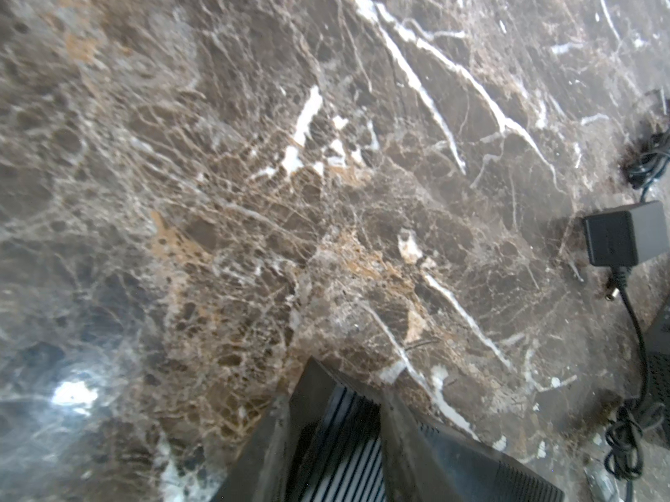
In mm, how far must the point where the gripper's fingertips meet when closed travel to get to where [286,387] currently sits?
26

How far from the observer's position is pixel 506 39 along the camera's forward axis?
17.6cm

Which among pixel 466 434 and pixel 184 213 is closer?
pixel 184 213

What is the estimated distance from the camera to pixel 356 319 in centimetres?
12.6

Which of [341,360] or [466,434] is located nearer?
[341,360]

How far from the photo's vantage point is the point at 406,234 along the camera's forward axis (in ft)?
0.455

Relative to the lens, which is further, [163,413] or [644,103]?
[644,103]

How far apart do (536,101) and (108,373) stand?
0.261 metres

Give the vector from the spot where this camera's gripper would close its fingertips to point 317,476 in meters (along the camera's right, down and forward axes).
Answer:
(-0.004, 0.014, -0.008)

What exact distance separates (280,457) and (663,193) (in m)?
0.378

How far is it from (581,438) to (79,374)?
279 mm

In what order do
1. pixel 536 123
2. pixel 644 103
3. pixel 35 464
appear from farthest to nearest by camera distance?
pixel 644 103 > pixel 536 123 > pixel 35 464

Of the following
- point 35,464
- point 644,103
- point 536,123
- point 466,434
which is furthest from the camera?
point 644,103

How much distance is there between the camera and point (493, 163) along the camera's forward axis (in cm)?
16.6

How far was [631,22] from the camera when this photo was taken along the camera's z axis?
0.246 metres

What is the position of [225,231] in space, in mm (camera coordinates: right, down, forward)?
(-41, -7, 105)

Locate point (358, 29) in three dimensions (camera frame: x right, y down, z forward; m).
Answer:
(0.011, -0.098, 0.133)

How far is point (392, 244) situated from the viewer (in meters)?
0.135

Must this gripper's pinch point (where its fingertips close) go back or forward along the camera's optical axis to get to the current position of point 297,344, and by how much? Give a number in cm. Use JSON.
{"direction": "forward", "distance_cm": 2.1}

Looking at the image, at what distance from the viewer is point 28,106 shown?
0.085m

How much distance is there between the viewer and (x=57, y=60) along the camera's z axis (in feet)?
0.288

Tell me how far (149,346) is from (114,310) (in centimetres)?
1.5

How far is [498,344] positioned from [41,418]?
0.645 feet

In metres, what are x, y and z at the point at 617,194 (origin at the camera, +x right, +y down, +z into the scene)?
(0.224, -0.042, 0.224)

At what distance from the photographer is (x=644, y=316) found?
232 millimetres

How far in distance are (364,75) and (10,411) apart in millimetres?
169

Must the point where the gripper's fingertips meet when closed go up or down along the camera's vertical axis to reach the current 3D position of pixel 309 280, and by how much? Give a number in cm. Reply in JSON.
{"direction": "up", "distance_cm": 3.9}
